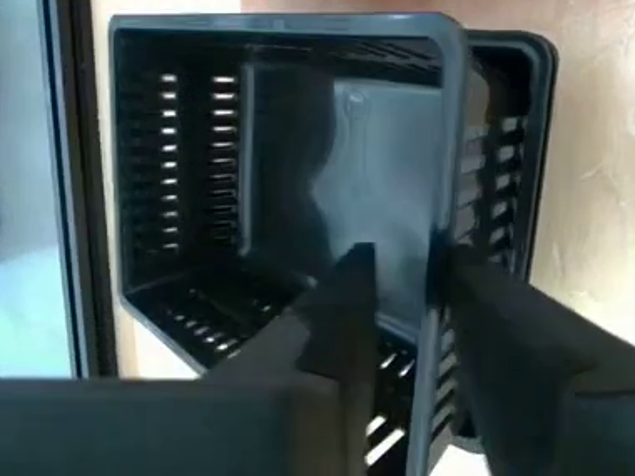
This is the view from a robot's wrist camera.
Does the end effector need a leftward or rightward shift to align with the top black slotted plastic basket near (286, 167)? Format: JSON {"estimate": "left"}
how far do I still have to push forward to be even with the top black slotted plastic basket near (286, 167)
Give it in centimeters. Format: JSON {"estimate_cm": 11.3}
